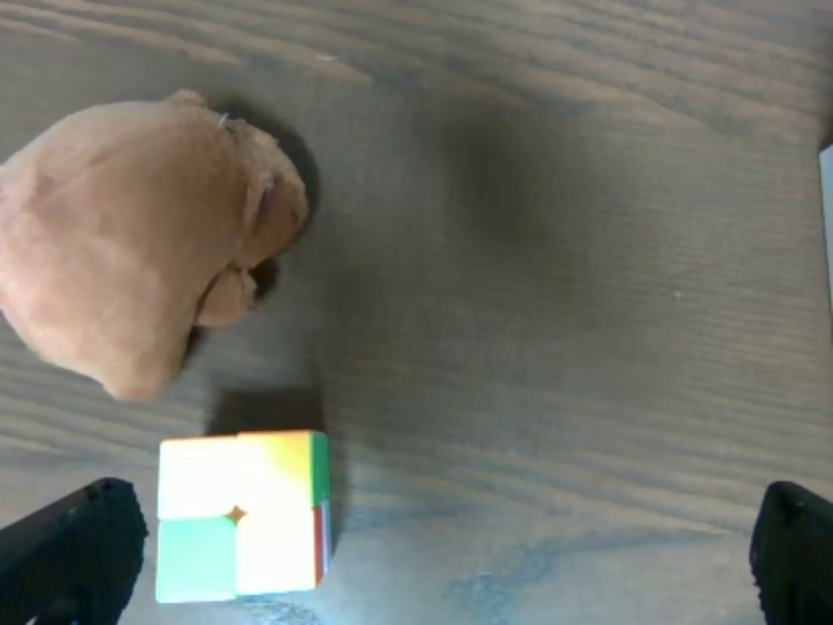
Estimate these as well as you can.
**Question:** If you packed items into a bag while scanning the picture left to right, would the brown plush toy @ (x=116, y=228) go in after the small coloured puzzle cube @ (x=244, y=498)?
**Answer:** No

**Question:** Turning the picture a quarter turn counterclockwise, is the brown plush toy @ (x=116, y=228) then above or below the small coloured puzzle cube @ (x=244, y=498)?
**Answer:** Below

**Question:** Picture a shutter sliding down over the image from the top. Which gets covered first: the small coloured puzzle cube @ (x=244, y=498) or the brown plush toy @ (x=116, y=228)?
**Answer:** The brown plush toy

